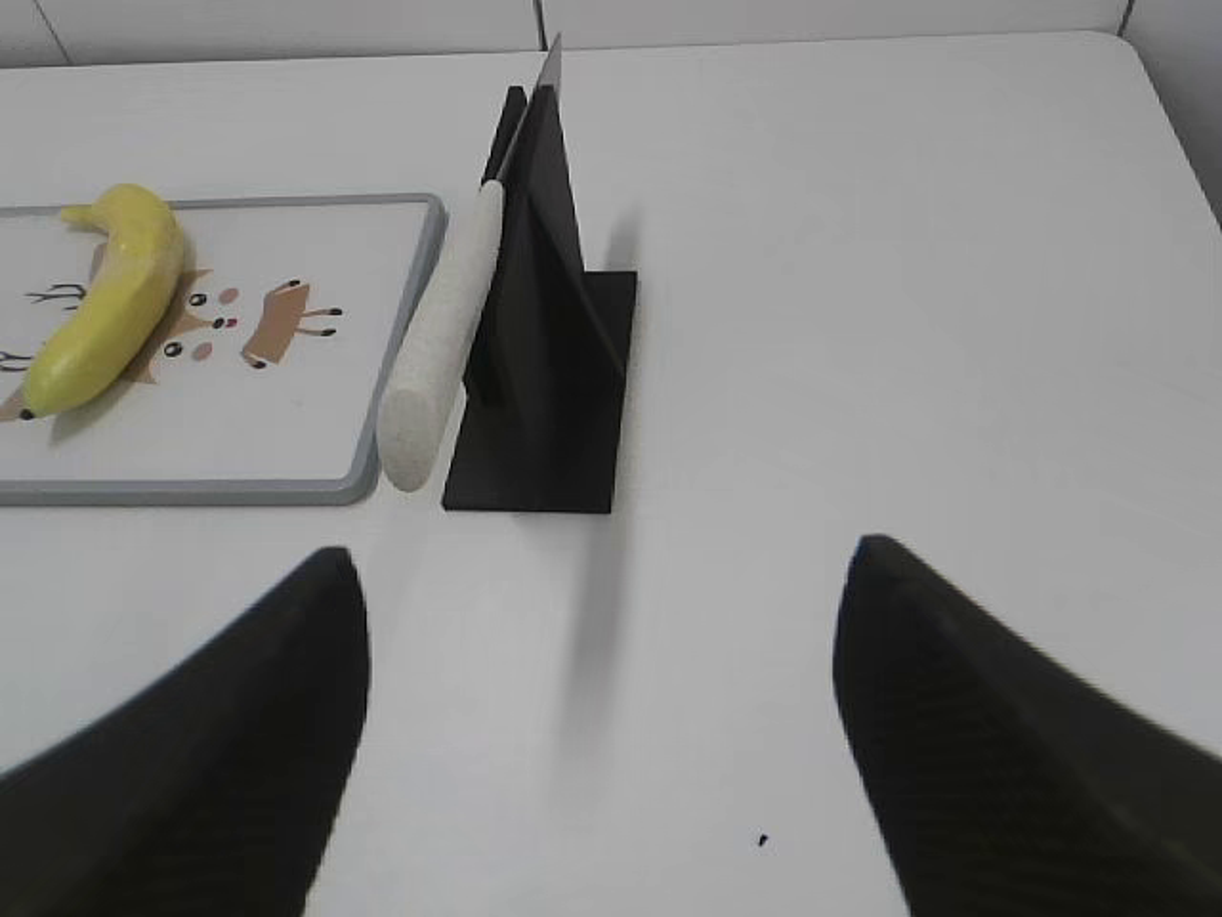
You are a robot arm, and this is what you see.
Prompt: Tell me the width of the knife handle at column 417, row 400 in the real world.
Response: 0.020m

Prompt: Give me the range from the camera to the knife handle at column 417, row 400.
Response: 0.269m

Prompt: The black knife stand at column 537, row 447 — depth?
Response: 0.404m

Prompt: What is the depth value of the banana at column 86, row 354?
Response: 0.465m

